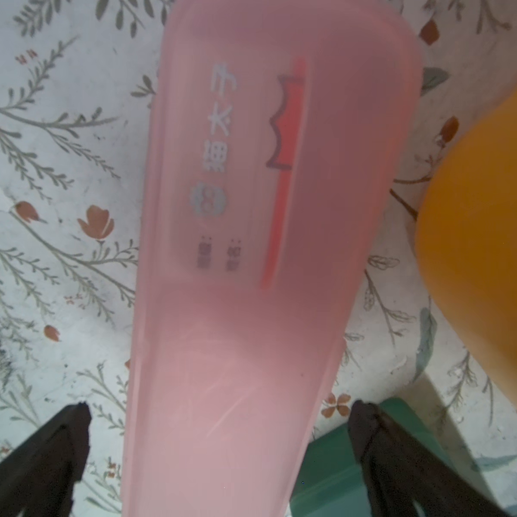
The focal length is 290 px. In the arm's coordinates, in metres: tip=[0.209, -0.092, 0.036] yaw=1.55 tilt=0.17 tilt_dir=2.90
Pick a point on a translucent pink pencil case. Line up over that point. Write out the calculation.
Translucent pink pencil case: pixel (289, 81)
Where the gripper would land: (226, 383)
Offset right in the image: about 0.018 m
Offset up in the image: about 0.096 m
Image right, in the arm's axes = (cos(yaw), sin(yaw)) = (cos(1.55), sin(1.55)) = (0.021, 1.000)
Image up, in the arm's axes = (-sin(yaw), cos(yaw)) = (-1.000, 0.021)
Move = offset right * image right + offset up * image up = 0.018 * (0.021, 1.000) + 0.096 * (-1.000, 0.021) = (-0.096, 0.020) m
Goal = tip + move = (0.209, -0.092) + (-0.096, 0.020) = (0.113, -0.072) m
Distance to move = sqrt((-0.096)^2 + 0.020^2) = 0.098 m
Lined up before moving (within 0.02 m)? 0.098 >= 0.02, so no
